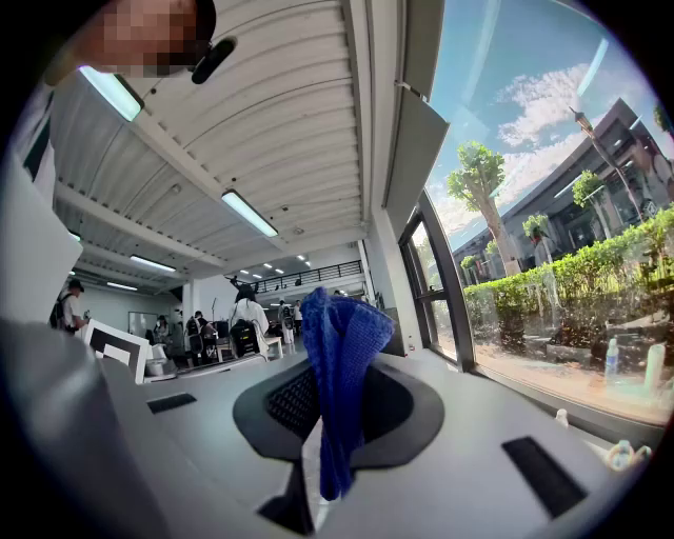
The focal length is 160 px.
Q: Looking at this photo, what's the depth of the surface at column 329, row 223 in m? Number only.
A: 3.33
Q: Guess how far the surface at column 246, row 148 is from the lens. I need it in m. Number only.
A: 1.36
Q: Please tell me the depth of the surface at column 483, row 251 as seen from the camera. I need it in m. Number only.
A: 0.91
Q: Quick one: depth of the surface at column 402, row 283 in m? Number only.
A: 2.16
Q: Can you tell how far the surface at column 413, row 319 is from the camera in m? Number only.
A: 2.03
Q: What's the spatial distance between the surface at column 379, row 174 and the surface at column 413, row 319 in m? Number only.
A: 2.01
Q: Distance of the surface at column 402, row 283 relative to the surface at column 338, row 174 in m? Number only.
A: 1.83
